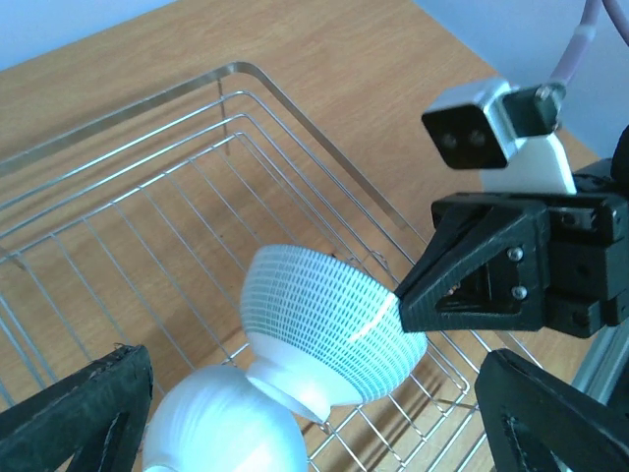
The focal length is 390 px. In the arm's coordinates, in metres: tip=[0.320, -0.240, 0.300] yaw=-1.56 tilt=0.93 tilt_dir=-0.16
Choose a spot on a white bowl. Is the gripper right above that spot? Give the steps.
White bowl: pixel (330, 344)
Spot straight below the gripper: (267, 395)
Error right in the picture ~ 0.025 m
Error up in the picture ~ 0.021 m
Picture right, in the arm's axes = (cos(yaw), sin(yaw)) = (cos(-1.56), sin(-1.56)) = (0.011, -1.000)
Picture up, in the arm's axes = (-sin(yaw), cos(yaw)) = (1.000, 0.011)
Move = error right * picture right + error up * picture up = 0.025 * (0.011, -1.000) + 0.021 * (1.000, 0.011) = (0.021, -0.025) m
Target = tip + move = (0.320, -0.240) + (0.021, -0.025) = (0.341, -0.265) m
Distance to move = sqrt(0.021**2 + (-0.025)**2) = 0.033 m
Lined up (within 0.02 m)? 0.033 >= 0.02, so no
